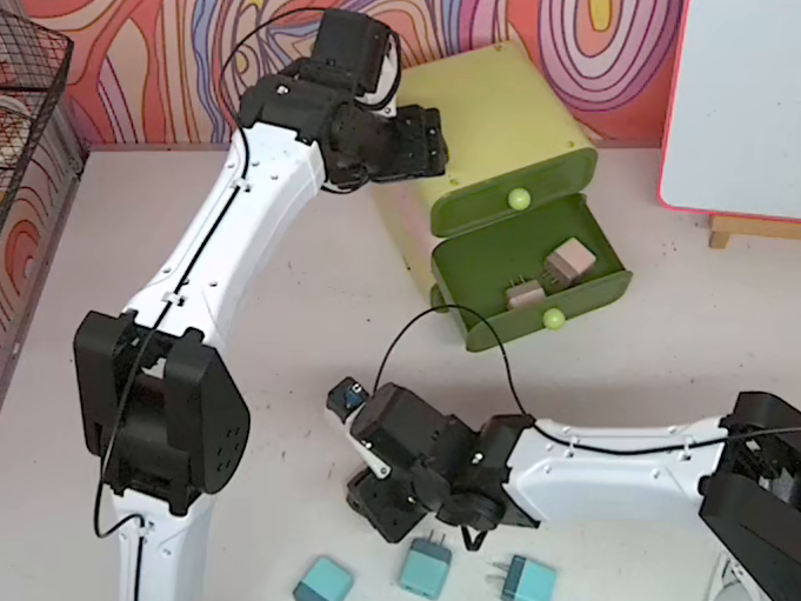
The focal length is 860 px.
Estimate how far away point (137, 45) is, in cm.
112.3
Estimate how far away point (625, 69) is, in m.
1.176
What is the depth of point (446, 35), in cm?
112.8
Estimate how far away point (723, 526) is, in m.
0.494
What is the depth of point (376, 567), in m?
0.852
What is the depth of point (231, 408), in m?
0.568
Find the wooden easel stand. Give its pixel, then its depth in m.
(723, 229), 1.098 m
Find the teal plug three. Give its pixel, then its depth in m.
(529, 583), 0.836 m
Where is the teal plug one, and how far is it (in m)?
(324, 586), 0.831 m
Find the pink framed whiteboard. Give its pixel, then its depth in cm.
(786, 102), 102.7 cm
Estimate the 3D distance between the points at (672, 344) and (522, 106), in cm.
33.1
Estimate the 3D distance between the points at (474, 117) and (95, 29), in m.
0.527
